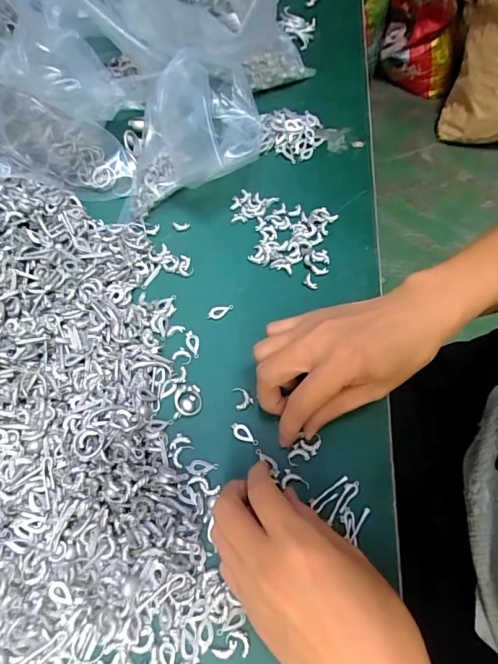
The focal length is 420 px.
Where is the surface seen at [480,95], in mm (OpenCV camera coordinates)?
(695, -712, 1321)

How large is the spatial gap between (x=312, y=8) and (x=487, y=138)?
4.032 feet

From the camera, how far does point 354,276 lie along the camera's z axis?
338mm

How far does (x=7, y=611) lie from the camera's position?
0.217 meters

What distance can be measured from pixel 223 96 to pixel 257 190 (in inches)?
3.21

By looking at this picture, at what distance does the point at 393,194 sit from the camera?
137.1 centimetres

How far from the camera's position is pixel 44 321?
0.294 m

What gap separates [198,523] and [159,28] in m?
0.424

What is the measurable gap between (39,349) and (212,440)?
137 millimetres

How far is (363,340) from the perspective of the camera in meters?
0.239

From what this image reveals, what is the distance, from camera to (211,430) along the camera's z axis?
0.280 metres

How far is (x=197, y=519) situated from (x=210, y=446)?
4.7cm

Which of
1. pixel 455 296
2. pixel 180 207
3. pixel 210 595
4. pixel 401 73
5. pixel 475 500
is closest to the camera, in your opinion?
pixel 210 595

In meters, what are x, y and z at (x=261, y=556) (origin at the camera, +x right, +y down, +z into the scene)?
(0.006, 0.105, 0.191)

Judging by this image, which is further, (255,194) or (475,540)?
(255,194)

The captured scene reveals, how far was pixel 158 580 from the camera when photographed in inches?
9.14

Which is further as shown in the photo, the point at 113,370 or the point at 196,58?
the point at 196,58

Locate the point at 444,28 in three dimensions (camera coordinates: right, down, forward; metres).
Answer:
(0.630, -0.982, 1.425)

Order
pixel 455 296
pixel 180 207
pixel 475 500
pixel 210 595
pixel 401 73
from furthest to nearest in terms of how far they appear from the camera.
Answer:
pixel 401 73, pixel 180 207, pixel 475 500, pixel 455 296, pixel 210 595

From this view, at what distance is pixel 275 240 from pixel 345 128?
0.491 ft

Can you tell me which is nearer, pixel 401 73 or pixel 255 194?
pixel 255 194

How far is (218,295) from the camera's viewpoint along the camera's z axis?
0.327m

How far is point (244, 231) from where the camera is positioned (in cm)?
35.7
